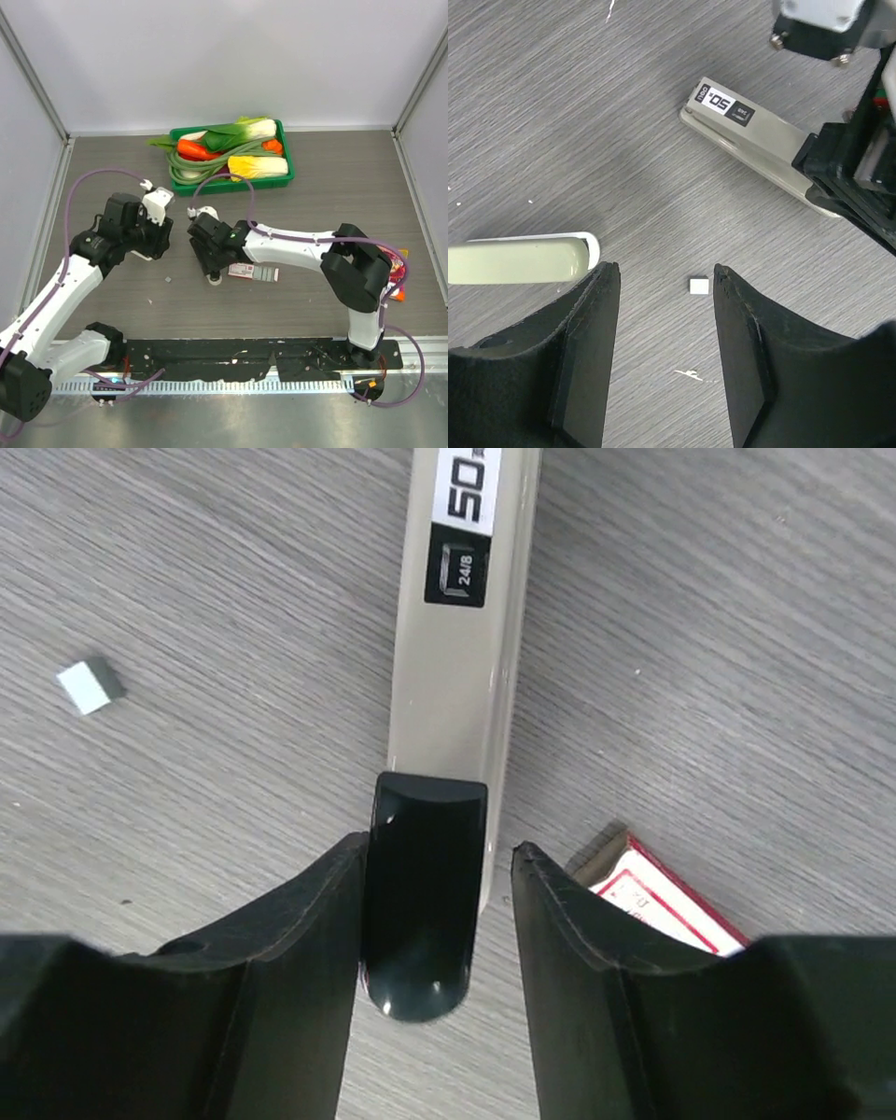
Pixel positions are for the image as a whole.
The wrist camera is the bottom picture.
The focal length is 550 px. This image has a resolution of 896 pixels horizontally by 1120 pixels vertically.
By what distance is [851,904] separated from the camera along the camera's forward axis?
0.576 ft

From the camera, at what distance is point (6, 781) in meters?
0.195

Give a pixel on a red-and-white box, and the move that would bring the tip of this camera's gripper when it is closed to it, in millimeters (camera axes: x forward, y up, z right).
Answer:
(659,900), offset (21, -18, 68)

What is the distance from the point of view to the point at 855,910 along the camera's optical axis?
0.176m

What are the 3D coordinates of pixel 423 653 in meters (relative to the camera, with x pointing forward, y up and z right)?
(0.119, 0.028, -0.006)

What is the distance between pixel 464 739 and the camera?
123 millimetres

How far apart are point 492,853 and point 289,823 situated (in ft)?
0.280

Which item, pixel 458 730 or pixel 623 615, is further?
pixel 623 615

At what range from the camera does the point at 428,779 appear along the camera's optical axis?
12.5 centimetres

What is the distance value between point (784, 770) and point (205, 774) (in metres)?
0.185

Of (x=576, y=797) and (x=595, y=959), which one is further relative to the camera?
(x=576, y=797)

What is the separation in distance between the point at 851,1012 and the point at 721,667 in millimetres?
142

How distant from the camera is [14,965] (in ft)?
0.109

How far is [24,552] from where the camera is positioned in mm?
165

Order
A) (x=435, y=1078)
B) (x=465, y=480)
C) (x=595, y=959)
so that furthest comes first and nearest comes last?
(x=435, y=1078)
(x=465, y=480)
(x=595, y=959)

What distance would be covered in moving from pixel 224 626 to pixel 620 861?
0.461 feet

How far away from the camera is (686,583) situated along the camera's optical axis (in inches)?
5.84

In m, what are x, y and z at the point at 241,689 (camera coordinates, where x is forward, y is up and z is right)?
(0.173, 0.030, -0.066)
